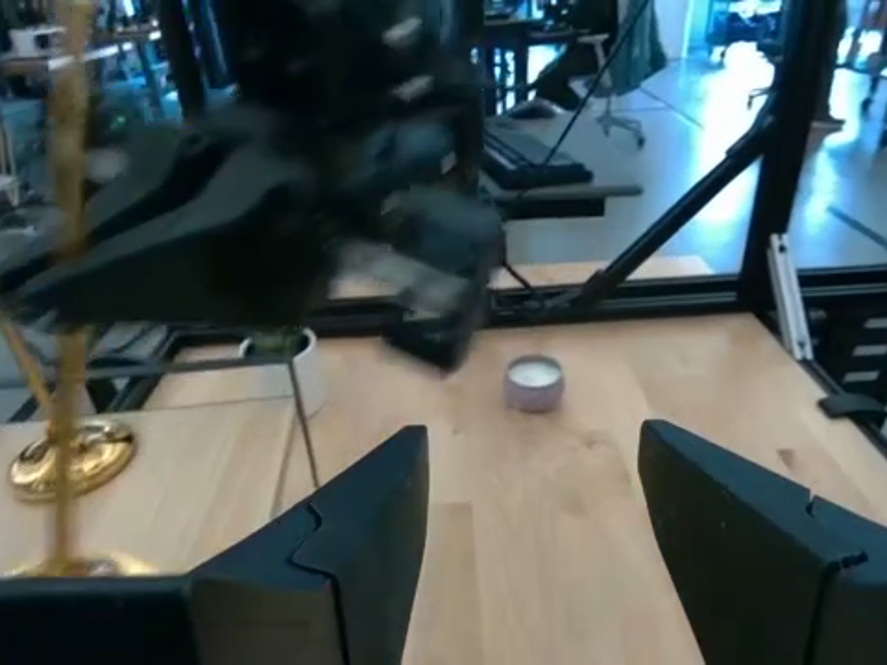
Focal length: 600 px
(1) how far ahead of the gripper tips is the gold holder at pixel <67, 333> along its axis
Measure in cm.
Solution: 5.1 centimetres
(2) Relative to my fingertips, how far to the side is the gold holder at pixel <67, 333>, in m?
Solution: left by 0.118 metres
